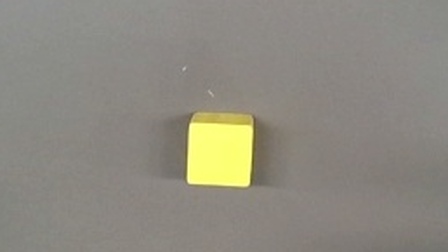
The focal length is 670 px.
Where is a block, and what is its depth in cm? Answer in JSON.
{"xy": [219, 152], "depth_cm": 51.6}
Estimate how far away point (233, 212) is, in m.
0.582
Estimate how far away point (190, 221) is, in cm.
58.4
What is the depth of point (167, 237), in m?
0.588
